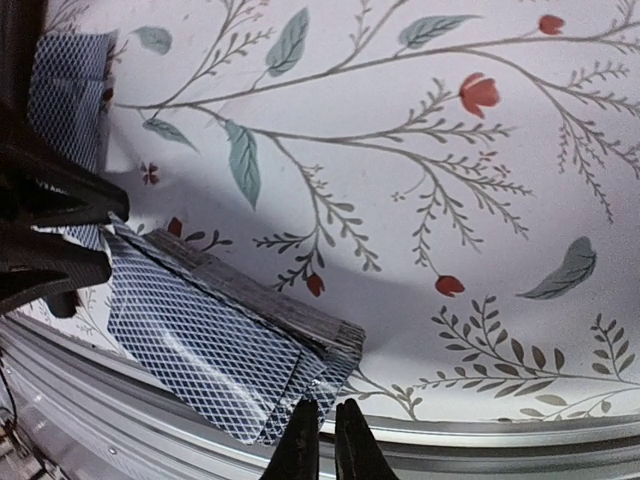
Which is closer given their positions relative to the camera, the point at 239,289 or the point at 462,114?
the point at 462,114

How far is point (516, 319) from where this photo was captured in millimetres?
94

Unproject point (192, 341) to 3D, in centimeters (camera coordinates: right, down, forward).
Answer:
(-4.5, 3.6, 10.8)

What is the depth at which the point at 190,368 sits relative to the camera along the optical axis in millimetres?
109

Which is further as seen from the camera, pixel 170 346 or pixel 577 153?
pixel 170 346

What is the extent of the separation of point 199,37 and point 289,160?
5.7 centimetres

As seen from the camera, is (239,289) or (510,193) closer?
(510,193)

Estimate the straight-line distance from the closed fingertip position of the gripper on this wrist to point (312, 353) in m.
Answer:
0.020

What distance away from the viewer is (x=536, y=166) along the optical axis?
81 mm

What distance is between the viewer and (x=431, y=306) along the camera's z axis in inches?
4.02

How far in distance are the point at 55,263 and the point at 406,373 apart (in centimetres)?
12.6

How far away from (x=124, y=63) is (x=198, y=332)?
113 mm

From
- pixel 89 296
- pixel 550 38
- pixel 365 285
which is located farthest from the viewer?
pixel 89 296

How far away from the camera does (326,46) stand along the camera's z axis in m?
0.090

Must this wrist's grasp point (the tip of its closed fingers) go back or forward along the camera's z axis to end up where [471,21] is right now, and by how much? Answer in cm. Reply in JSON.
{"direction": "back", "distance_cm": 1.9}

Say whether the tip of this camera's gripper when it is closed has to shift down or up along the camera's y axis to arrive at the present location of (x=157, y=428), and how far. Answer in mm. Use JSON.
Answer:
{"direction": "down", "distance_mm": 75}

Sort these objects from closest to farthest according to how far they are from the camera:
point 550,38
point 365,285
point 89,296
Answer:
point 550,38 → point 365,285 → point 89,296

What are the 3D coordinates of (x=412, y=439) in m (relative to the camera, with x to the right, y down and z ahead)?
(0.037, 0.083, 0.121)

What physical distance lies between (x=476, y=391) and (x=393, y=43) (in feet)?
0.383

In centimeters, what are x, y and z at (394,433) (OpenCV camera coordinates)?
(3.0, 8.1, 12.3)

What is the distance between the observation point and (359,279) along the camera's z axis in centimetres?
10.8

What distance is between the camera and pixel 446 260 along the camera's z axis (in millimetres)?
97

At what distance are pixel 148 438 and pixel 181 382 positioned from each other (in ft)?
0.485

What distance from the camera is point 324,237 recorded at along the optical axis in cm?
10.7

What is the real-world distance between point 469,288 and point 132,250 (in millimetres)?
115

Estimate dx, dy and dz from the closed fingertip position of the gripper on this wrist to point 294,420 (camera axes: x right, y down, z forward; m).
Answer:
(-0.008, -0.006, -0.015)

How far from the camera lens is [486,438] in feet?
0.364
